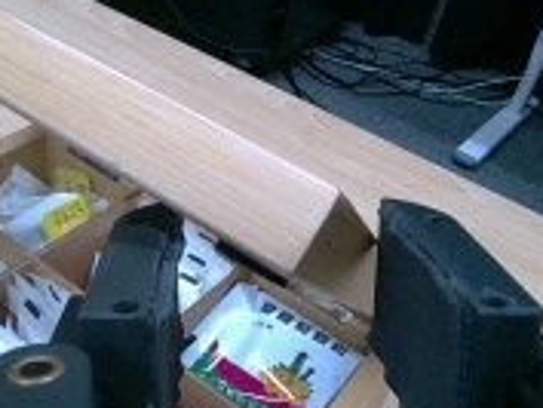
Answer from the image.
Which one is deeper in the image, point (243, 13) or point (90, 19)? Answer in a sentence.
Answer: Looking at point (90, 19) and point (243, 13), the one further back is point (243, 13).
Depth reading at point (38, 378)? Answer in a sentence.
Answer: In this image, the depth of point (38, 378) is roughly 6 cm.
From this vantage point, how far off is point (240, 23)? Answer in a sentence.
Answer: Point (240, 23) sits 190 cm from the camera.
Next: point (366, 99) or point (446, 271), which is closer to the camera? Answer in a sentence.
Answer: Out of point (366, 99) and point (446, 271), closest to the camera is point (446, 271).
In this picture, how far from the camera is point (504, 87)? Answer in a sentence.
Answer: The camera sees point (504, 87) at a depth of 228 cm.
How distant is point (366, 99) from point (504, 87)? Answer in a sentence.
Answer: The Euclidean distance from point (504, 87) to point (366, 99) measures 52 cm.
